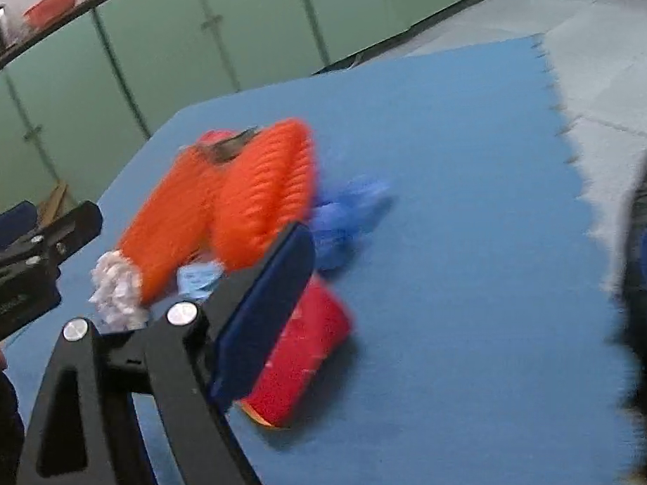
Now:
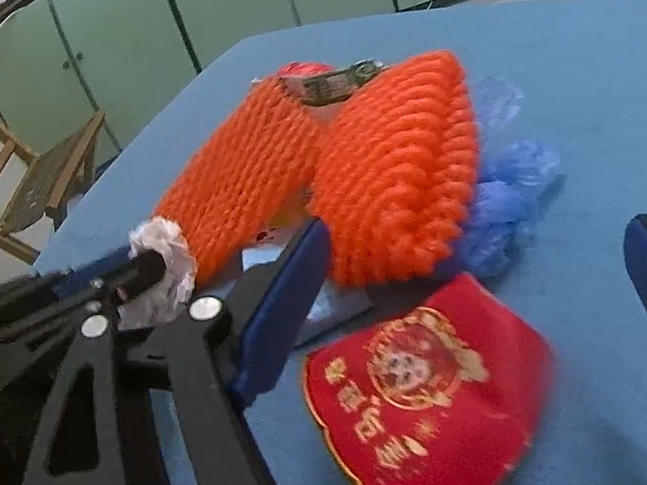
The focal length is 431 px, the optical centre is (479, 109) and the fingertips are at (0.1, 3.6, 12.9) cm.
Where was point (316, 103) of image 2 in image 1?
[222, 161]
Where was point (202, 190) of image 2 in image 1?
[146, 230]
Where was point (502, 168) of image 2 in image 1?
[342, 195]
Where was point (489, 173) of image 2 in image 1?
[327, 200]
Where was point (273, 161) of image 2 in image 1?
[193, 206]
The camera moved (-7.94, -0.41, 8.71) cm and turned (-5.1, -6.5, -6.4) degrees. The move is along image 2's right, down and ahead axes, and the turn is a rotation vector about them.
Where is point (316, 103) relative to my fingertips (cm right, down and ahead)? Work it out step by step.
In image 1: (222, 161)
Lens distortion: too large to triangulate
Depth by eye ≈ 22.2 cm
Right of the camera ≈ -8.8 cm
Down from the camera ≈ -0.3 cm
From the fingertips = (right, down, depth) - fingertips = (-8.8, -0.3, 22.2) - (0.1, 3.6, 12.9) = (-8.9, -3.9, 9.3) cm
Would closing now pinch that exact spot? no
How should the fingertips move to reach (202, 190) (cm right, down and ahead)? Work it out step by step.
In image 1: (146, 230)
Lens distortion: too large to triangulate
Depth by eye ≈ 20.1 cm
Right of the camera ≈ -15.5 cm
Down from the camera ≈ 4.5 cm
From the fingertips = (right, down, depth) - fingertips = (-15.5, 4.5, 20.1) - (0.1, 3.6, 12.9) = (-15.6, 0.9, 7.2) cm
Would closing now pinch that exact spot? no
